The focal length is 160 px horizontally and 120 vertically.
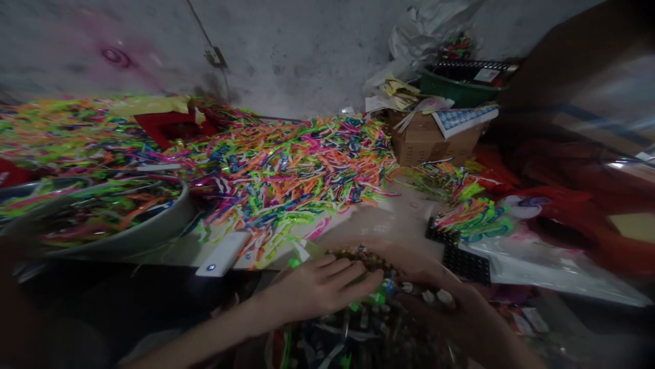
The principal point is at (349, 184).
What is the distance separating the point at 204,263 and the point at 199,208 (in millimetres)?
307

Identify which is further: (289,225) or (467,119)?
(467,119)

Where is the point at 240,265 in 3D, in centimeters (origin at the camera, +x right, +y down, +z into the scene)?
(-30.1, 29.7, 44.6)

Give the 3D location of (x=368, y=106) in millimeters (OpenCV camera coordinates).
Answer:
(90, -492, 765)

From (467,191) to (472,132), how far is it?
1.145 feet

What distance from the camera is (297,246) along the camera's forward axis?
0.733 feet

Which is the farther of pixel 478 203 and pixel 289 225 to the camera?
pixel 289 225

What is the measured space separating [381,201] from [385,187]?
14.8cm

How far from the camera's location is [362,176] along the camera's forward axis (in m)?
0.786

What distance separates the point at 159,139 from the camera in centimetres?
85.9

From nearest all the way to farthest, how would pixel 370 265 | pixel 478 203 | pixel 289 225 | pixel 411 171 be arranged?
pixel 370 265 → pixel 478 203 → pixel 289 225 → pixel 411 171

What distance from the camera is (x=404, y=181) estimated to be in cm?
79.8

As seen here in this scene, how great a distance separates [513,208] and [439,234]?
8.70 inches

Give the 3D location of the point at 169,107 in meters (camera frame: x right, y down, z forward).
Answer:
(-0.822, -0.469, 0.736)

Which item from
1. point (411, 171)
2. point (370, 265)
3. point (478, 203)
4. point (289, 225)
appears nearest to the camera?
point (370, 265)

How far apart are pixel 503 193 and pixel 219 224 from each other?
1.161 m

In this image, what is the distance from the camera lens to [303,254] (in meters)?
0.217

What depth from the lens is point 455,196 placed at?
68.5 cm

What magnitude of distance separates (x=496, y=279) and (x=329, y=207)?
21.54 inches

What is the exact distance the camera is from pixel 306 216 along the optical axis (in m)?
0.586

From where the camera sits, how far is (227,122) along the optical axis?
3.376 ft

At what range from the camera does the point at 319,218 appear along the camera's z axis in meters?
0.594

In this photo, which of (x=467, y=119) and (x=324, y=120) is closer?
(x=467, y=119)
